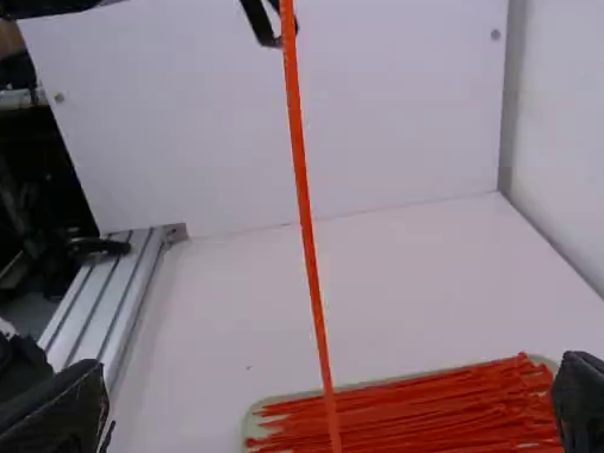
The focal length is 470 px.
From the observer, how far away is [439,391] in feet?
1.747

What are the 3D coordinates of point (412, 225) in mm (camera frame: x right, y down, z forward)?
(204, -1, 848)

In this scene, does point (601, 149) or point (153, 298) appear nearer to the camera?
point (601, 149)

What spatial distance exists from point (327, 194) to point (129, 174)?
358mm

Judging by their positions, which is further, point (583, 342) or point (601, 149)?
point (601, 149)

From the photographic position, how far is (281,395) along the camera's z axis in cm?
56.8

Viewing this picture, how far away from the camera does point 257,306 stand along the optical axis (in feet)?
2.356

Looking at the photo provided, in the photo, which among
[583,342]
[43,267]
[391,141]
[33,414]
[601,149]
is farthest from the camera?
[43,267]

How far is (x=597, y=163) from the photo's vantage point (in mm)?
630

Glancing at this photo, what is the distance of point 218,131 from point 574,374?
2.554ft

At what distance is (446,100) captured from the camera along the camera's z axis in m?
0.816

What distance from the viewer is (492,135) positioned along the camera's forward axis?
85.6 centimetres

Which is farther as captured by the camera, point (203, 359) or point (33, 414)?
point (203, 359)

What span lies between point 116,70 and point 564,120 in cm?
71.3

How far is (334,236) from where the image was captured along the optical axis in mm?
856

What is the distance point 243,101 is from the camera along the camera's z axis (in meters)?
0.792

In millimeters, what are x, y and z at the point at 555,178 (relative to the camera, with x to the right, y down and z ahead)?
(418, -79, 740)

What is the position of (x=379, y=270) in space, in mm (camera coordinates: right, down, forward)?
(126, 70, 754)

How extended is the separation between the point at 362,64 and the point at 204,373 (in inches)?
21.20

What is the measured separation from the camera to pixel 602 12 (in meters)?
0.575

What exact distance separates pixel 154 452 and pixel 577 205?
0.673m

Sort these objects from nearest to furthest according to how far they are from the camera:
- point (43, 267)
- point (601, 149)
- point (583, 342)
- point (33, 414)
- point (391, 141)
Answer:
point (33, 414) < point (583, 342) < point (601, 149) < point (391, 141) < point (43, 267)

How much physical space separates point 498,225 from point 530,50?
0.304m
